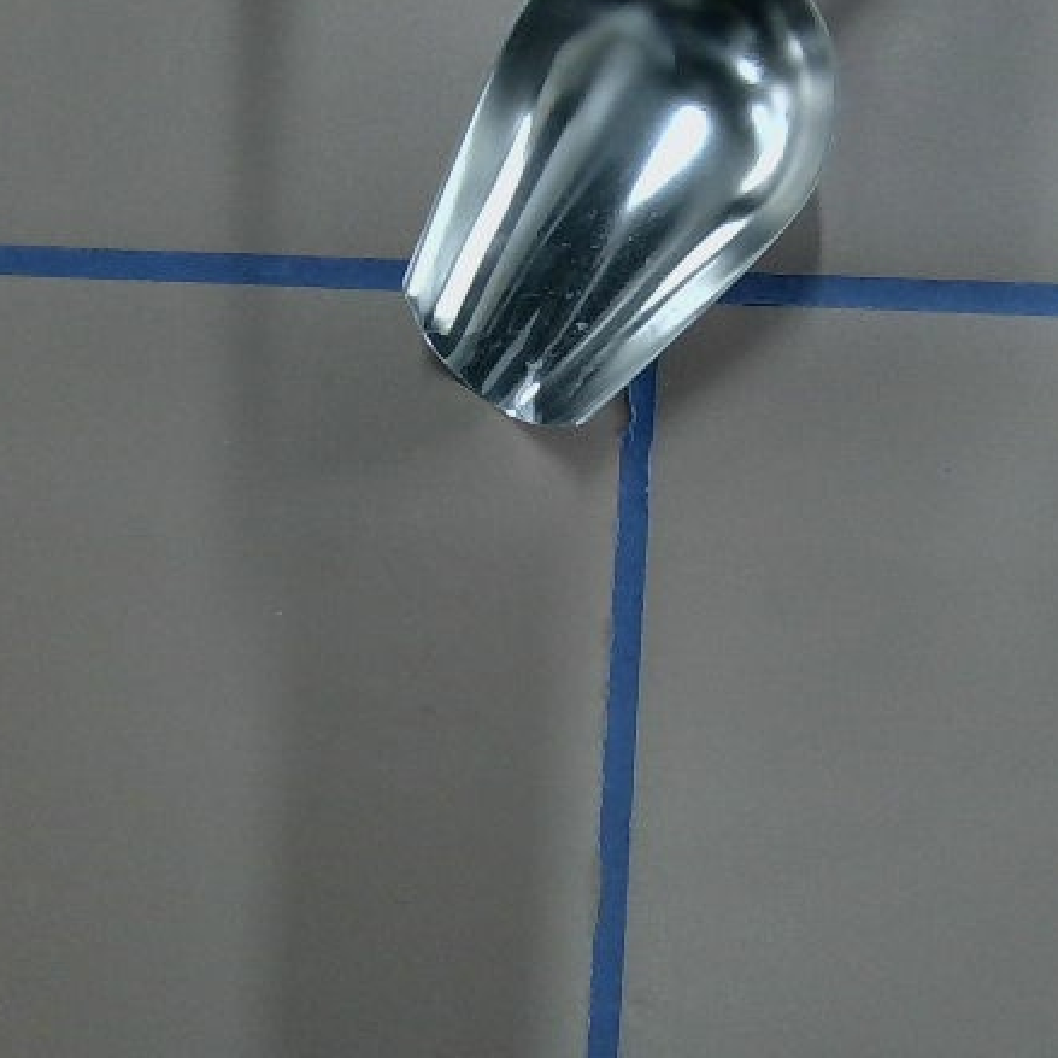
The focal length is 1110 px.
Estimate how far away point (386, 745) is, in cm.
35.6
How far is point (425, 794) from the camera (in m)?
0.355
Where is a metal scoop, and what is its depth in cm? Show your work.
Position in the image: (627, 169)
Edge pixels: (492, 75), (799, 213)
Size in the image = √((799 − 492)² + (213 − 75)²) = 337 px
Actual size ≈ 9.6 cm
Depth = focal length × actual size ÷ size in the image = 1110 × 9.6 ÷ 337 = 31.6 cm
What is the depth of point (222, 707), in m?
0.361
